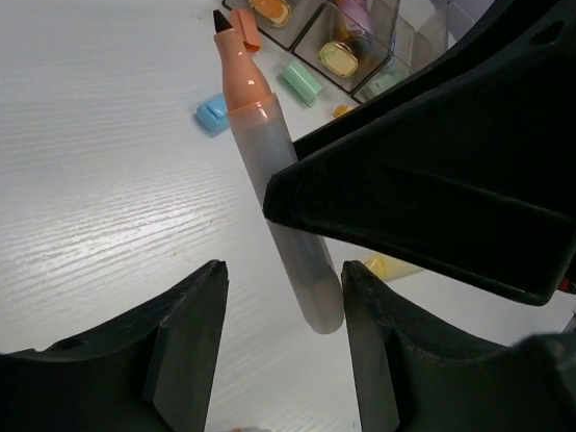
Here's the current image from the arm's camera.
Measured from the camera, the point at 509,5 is 118 millimeters away.
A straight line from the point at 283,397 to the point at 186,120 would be 213 millimeters long.
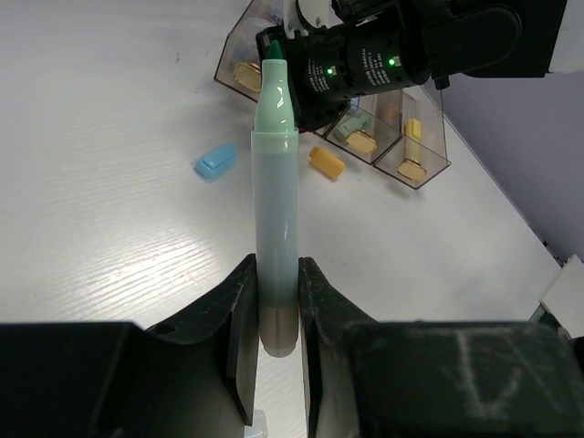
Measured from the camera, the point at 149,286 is 287 millimeters away.
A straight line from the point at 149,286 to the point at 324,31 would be 264 millimeters long.
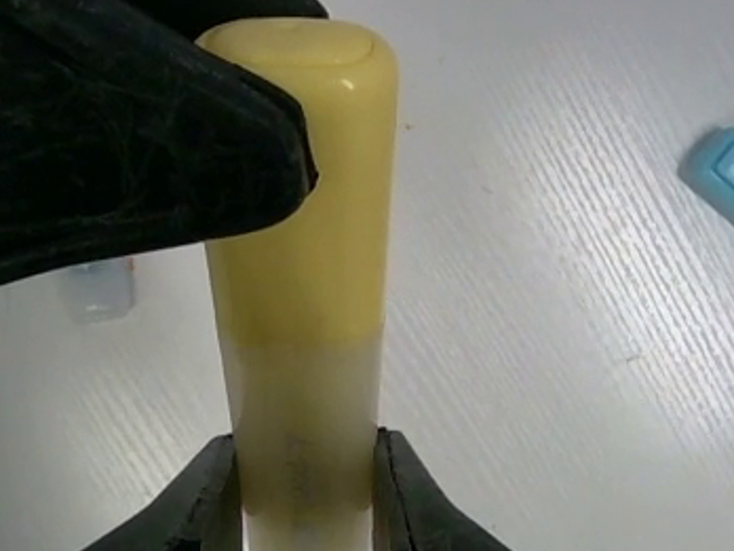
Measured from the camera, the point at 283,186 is 88 millimeters away.
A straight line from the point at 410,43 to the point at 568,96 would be 61 millimeters long.
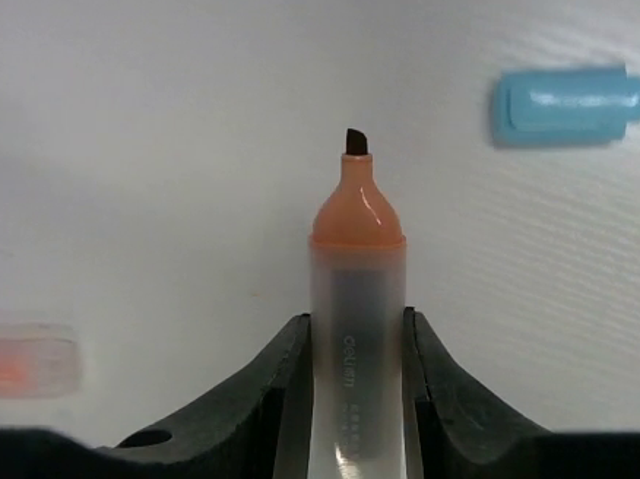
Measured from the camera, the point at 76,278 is 237 millimeters away.
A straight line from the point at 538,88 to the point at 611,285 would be 72 millimeters long.
